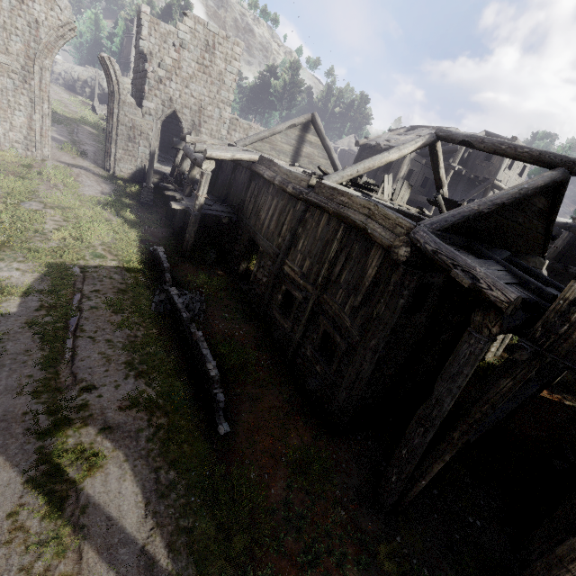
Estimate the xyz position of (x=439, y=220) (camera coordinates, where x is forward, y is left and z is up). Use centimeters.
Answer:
(682, -359, 159)

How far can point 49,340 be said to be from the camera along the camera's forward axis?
295 inches

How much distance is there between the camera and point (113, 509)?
5.00 m

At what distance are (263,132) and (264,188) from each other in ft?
21.7

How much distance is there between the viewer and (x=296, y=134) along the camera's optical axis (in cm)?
1831

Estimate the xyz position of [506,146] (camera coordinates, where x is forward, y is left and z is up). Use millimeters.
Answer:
(9078, -6880, 4468)

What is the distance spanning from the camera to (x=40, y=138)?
688 inches

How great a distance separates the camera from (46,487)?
16.2 ft

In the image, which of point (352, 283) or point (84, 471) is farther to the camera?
point (352, 283)

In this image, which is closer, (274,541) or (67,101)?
(274,541)

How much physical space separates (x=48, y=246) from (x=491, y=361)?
18989 mm

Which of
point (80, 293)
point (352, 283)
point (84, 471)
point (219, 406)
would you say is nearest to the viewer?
point (84, 471)

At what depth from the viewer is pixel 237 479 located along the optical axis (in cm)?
614

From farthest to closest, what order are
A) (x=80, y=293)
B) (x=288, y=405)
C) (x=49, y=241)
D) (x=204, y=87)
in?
(x=204, y=87) → (x=49, y=241) → (x=80, y=293) → (x=288, y=405)

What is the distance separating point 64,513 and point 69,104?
150ft

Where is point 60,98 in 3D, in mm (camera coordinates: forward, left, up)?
(36250, 28604, 23846)

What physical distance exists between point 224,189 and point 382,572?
645 inches

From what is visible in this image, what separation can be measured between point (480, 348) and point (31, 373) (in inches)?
377

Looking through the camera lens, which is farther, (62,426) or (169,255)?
(169,255)

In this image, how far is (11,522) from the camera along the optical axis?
4449 mm

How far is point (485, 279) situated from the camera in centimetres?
534

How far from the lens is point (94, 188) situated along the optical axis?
16953mm

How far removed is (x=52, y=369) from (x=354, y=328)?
7.49 metres
